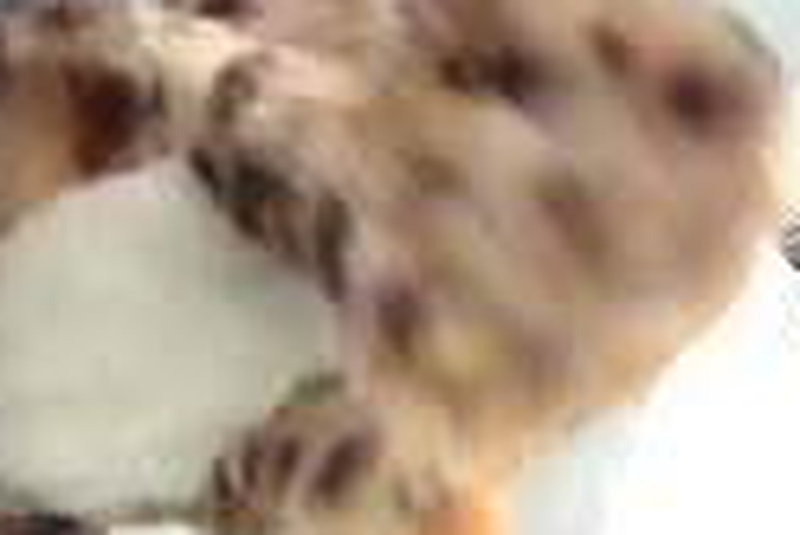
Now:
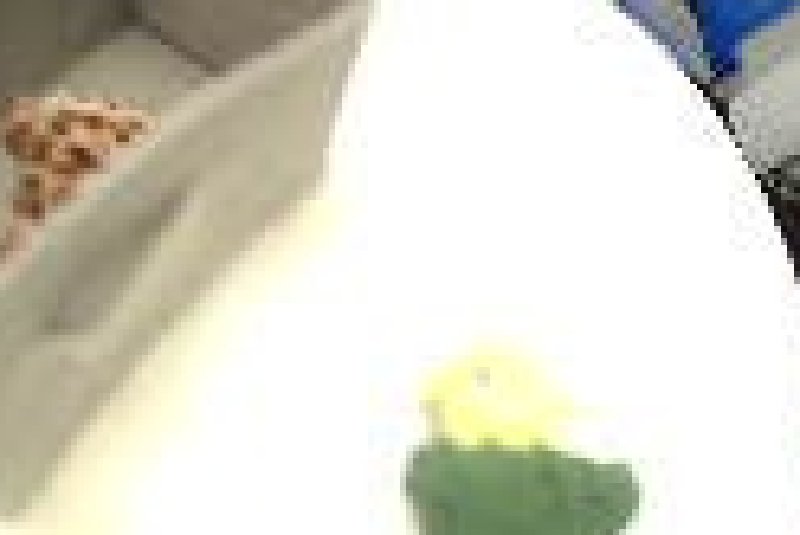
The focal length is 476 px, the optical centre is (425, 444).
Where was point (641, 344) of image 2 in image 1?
out of view
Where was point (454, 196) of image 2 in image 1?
[637, 466]
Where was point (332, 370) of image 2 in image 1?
out of view
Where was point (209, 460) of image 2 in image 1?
out of view
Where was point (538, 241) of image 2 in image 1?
[716, 487]
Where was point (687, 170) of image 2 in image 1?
[793, 342]
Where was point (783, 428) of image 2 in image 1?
out of view
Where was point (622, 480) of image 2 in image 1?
out of view
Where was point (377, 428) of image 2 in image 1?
out of view
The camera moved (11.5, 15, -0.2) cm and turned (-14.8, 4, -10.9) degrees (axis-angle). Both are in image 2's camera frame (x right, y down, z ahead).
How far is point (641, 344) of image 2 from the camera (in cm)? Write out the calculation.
Same point in image 1: out of view, so can't triangulate
Estimated depth ≈ 39.2 cm
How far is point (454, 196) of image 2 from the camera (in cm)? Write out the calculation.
Same point in image 1: (637, 466)
Lens distortion: too large to triangulate
Estimated depth ≈ 35.0 cm
